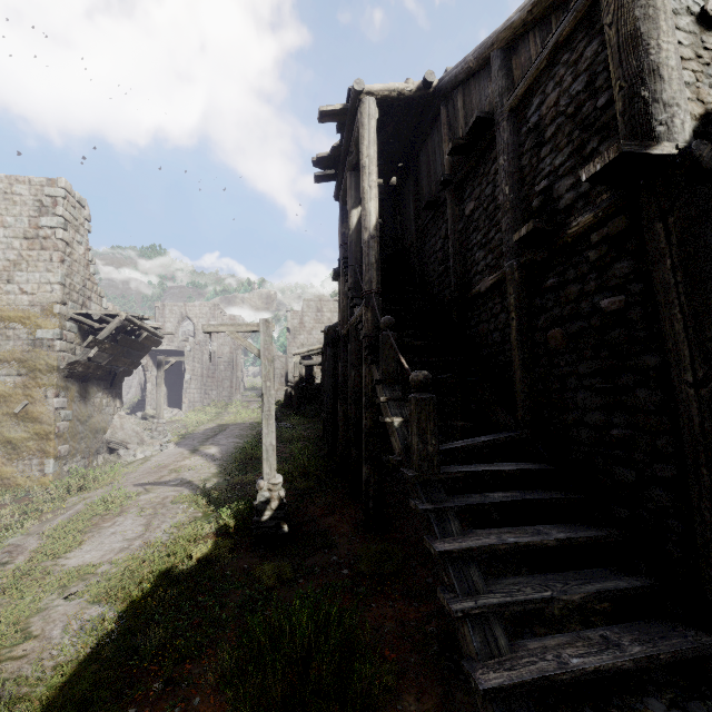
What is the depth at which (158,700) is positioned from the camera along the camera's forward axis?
379 centimetres

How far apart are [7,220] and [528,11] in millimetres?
17022

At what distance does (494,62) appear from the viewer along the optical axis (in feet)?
21.9

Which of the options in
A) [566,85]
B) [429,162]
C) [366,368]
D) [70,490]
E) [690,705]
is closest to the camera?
[690,705]

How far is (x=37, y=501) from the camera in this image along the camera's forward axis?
10.6 m

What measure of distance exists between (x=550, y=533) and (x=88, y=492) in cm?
1303

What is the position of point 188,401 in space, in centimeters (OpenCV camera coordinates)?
(-1458, 392, 3100)

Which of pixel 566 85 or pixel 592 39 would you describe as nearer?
pixel 592 39

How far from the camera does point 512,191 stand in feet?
19.9

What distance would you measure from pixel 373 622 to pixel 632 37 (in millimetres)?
7574

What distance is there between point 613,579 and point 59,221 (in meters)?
18.2

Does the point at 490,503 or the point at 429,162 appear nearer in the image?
the point at 490,503

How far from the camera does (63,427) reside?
13.1 metres

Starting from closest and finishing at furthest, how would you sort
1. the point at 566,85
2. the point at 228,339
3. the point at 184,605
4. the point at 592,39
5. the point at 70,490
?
the point at 592,39
the point at 566,85
the point at 184,605
the point at 70,490
the point at 228,339

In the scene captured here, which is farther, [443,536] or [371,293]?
[371,293]

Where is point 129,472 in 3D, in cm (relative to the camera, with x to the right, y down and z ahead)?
(-861, 442, 1354)

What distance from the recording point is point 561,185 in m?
5.04

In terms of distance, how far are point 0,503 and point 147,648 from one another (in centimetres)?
1023

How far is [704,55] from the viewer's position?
3.93 meters

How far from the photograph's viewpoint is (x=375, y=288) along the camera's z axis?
26.8 ft

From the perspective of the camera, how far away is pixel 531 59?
5812 mm

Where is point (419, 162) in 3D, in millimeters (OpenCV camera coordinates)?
(1992, -6011, 11086)

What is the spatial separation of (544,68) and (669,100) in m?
2.64
